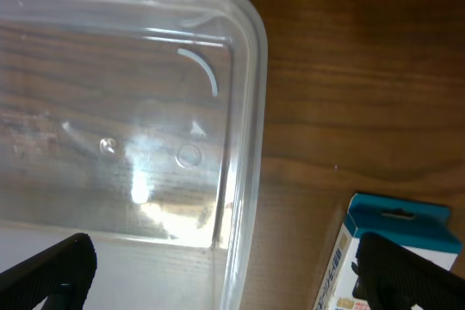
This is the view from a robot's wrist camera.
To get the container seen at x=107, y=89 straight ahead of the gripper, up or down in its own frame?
Up.
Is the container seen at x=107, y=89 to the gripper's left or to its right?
Left.
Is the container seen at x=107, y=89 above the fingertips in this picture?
Yes.
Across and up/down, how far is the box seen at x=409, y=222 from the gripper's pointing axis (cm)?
13.9 cm to the right / 6.0 cm down.
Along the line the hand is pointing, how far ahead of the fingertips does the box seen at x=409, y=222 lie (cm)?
9.4 cm.
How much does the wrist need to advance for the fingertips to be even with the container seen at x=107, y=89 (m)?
0.124 m.
